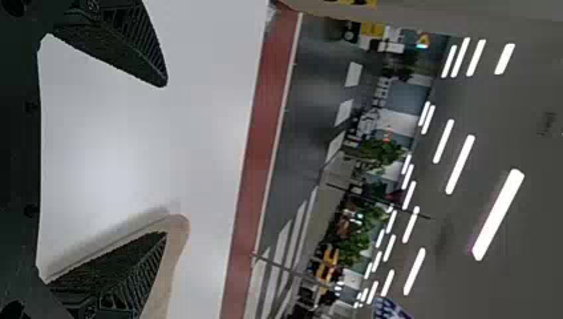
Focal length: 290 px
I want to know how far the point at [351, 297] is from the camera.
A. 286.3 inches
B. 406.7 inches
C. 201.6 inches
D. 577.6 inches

B

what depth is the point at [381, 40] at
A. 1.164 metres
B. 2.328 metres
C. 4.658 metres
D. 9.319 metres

C

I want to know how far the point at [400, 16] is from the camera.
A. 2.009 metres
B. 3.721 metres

A

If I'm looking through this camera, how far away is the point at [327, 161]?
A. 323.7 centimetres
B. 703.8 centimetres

B

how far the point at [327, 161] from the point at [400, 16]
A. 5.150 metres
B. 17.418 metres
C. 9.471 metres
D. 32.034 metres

A

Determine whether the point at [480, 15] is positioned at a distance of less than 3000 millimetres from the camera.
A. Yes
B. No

A

